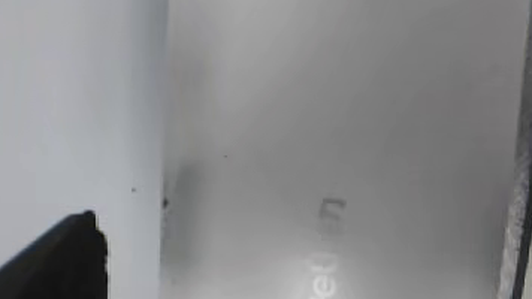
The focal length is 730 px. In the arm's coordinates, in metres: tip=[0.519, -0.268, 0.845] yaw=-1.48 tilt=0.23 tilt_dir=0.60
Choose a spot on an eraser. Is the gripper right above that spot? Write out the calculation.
Eraser: pixel (345, 177)
Going straight down, the gripper lands at: (327, 218)
Offset right in the picture ≈ 0.003 m
Offset up in the picture ≈ 0.008 m
Picture right, in the arm's axes = (cos(yaw), sin(yaw)) = (cos(-1.48), sin(-1.48)) = (0.091, -0.996)
Picture up, in the arm's axes = (-sin(yaw), cos(yaw)) = (0.996, 0.091)
Move = offset right * picture right + offset up * picture up = 0.003 * (0.091, -0.996) + 0.008 * (0.996, 0.091) = (0.008, -0.002) m
Target = tip + move = (0.519, -0.268) + (0.008, -0.002) = (0.527, -0.270) m
Length of the move = sqrt(0.008^2 + (-0.002)^2) = 0.008 m
Lined up (within 0.02 m)? 0.008 < 0.02, so yes
